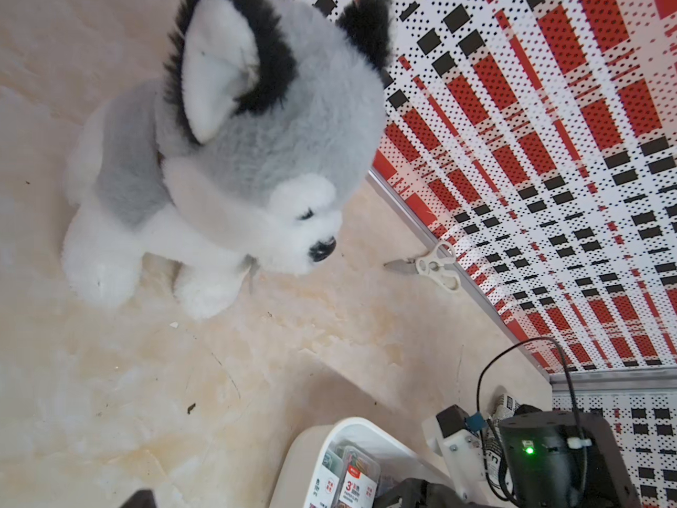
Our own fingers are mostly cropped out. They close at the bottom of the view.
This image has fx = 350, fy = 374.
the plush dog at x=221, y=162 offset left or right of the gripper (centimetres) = 3 left
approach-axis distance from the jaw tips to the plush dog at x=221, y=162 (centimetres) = 9
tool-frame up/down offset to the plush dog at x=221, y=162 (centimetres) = 7 up
